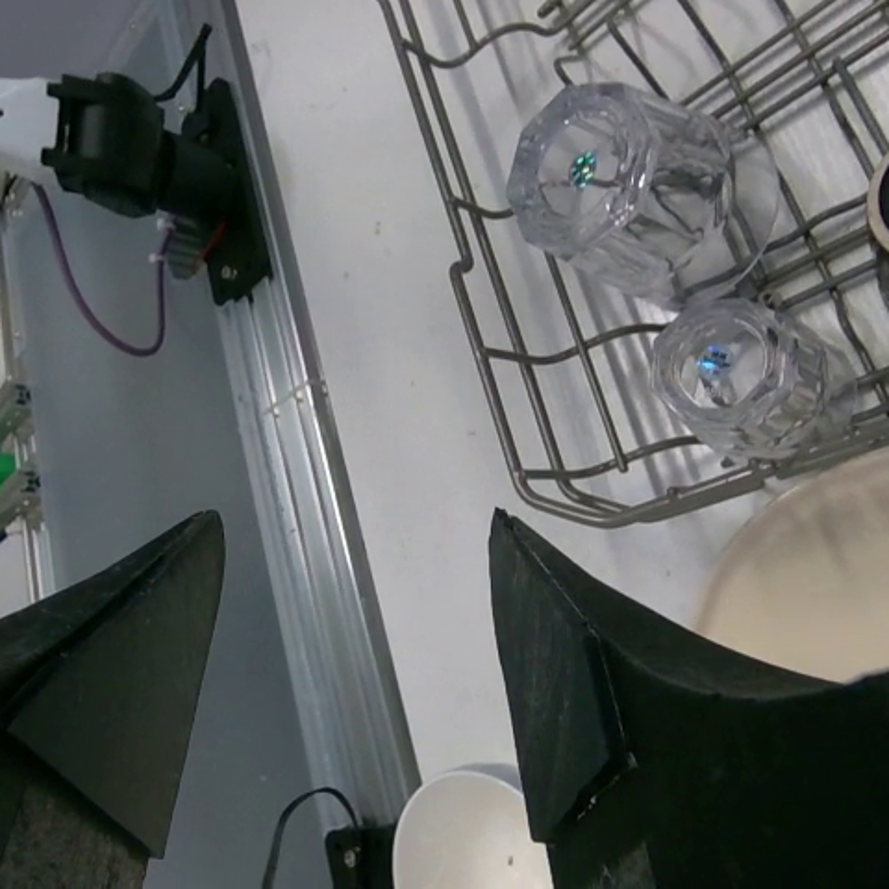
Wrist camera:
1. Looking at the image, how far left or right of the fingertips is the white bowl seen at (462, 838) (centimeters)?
About 4.9 cm to the right.
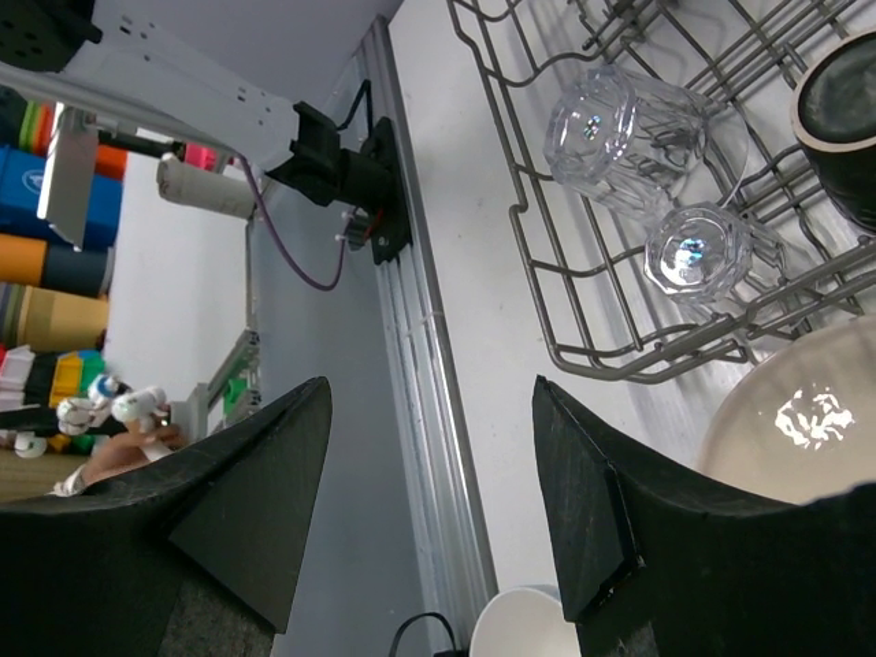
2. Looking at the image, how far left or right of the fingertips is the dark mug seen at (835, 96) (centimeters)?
About 15.5 cm to the right.
